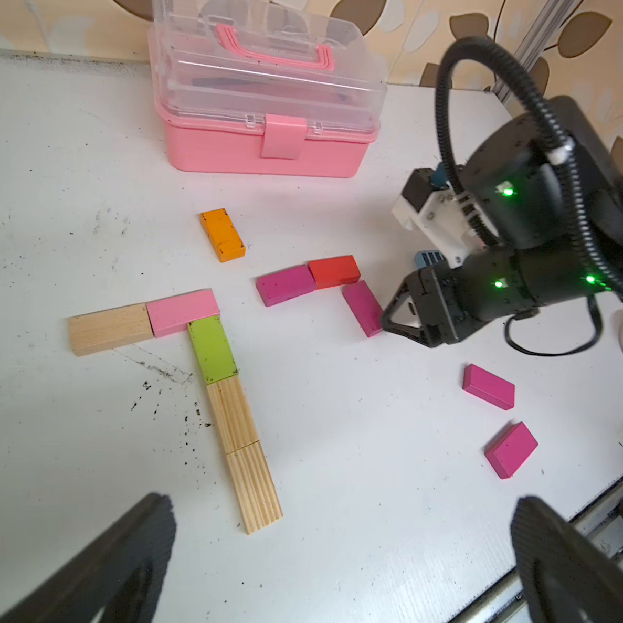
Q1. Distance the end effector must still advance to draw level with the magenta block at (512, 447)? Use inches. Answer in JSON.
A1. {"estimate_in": 8.4}

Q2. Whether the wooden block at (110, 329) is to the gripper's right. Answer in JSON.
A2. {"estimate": false}

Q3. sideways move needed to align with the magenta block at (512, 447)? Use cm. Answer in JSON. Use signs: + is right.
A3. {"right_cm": 18.0}

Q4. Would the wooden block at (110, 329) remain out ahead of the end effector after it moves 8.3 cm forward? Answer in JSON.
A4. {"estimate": true}

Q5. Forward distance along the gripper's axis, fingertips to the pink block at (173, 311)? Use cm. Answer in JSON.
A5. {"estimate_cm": 23.2}

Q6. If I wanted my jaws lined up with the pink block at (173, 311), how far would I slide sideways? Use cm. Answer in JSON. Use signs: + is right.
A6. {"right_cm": -16.0}

